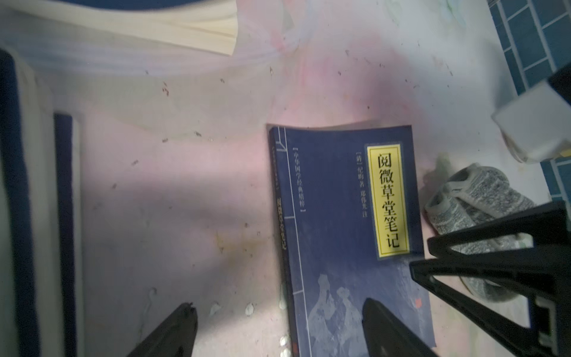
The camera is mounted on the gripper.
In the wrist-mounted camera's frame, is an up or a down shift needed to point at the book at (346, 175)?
up

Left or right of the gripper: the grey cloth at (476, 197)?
right

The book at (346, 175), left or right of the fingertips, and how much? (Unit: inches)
right: 2.2

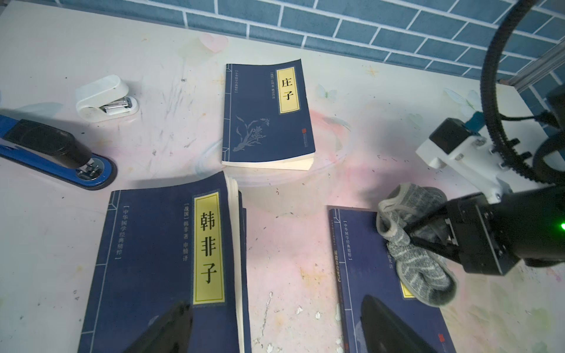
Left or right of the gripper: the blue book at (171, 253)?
left

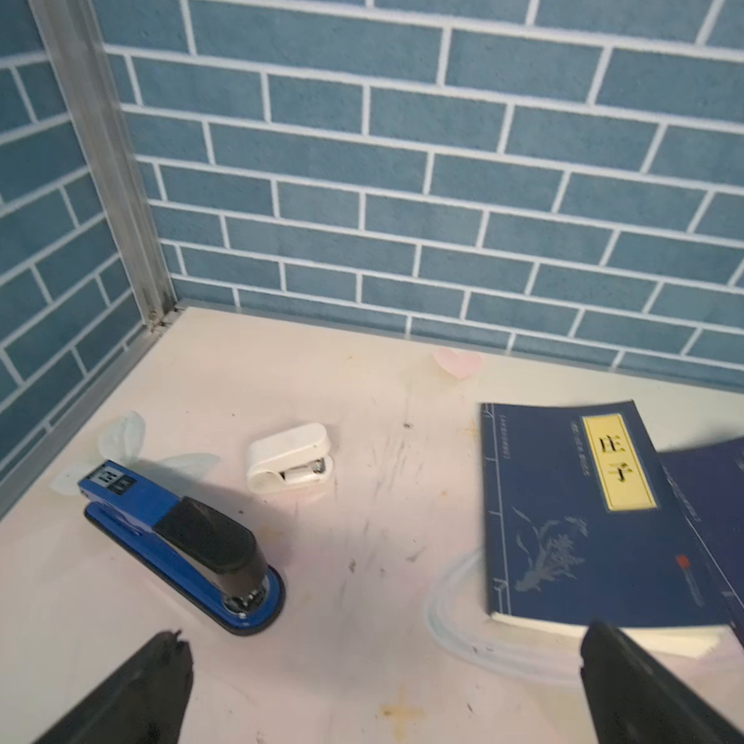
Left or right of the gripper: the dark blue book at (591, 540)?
right

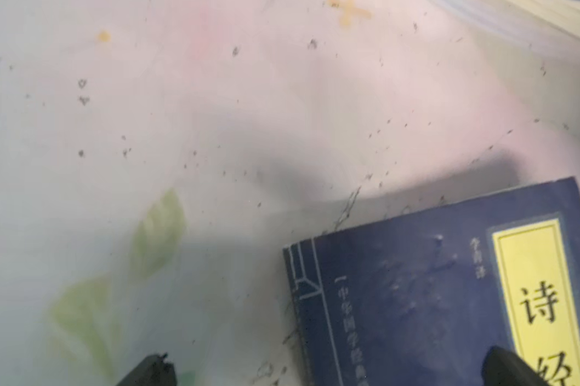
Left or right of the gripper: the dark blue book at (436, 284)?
right

